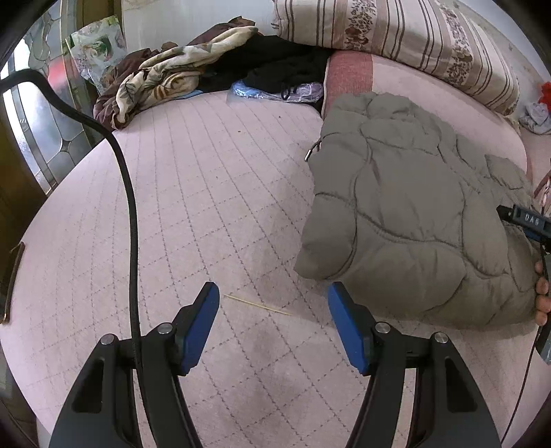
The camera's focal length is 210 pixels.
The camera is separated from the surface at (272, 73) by 436 millimeters.
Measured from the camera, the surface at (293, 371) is 141 millimeters away.
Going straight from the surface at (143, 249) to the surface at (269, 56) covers 574 millimeters.
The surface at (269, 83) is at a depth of 439 millimeters.
